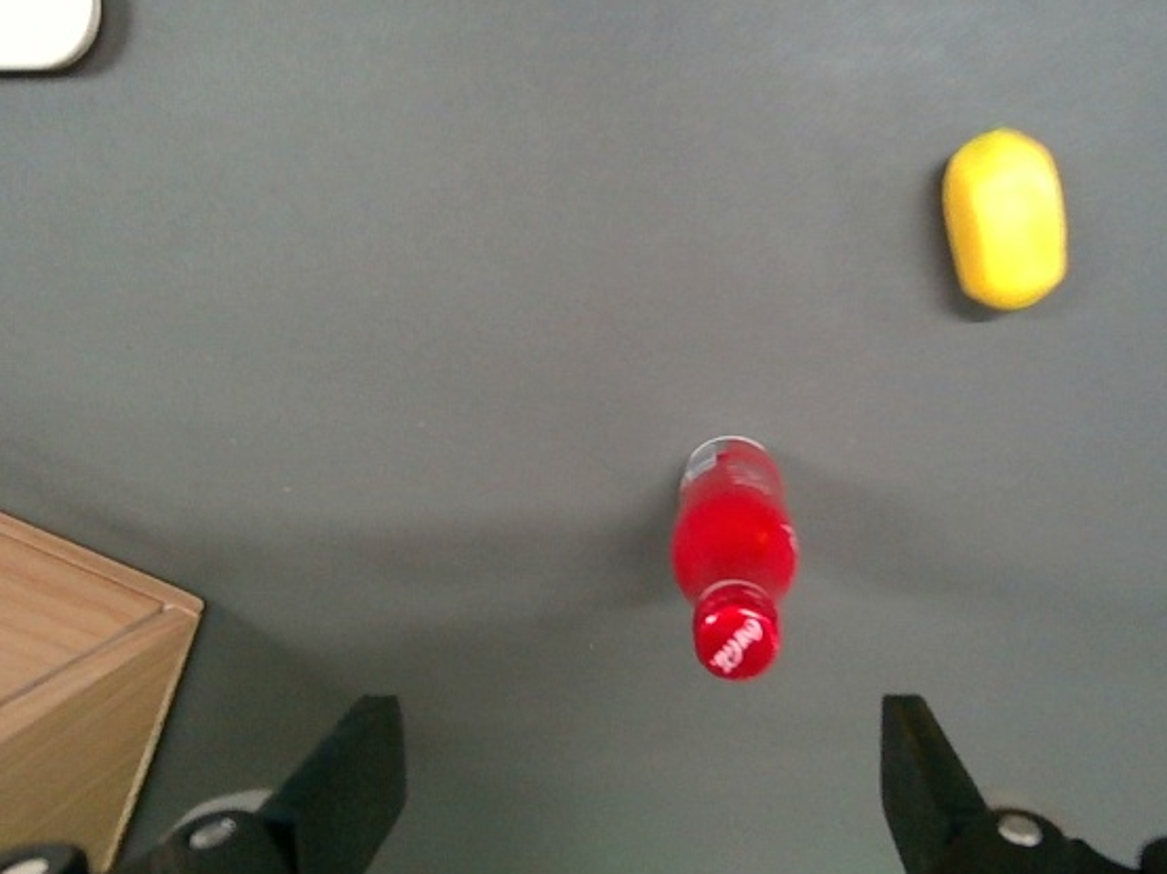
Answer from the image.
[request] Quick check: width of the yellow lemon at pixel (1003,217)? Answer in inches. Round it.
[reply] Roughly 2 in.
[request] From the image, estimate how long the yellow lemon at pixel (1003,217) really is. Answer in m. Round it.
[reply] around 0.08 m
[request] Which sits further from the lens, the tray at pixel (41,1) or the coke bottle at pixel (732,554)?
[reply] It would be the tray.
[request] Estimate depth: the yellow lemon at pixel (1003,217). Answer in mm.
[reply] It's roughly 368 mm from the lens.
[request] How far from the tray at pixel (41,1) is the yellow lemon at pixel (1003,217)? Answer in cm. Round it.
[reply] My estimate is 47 cm.
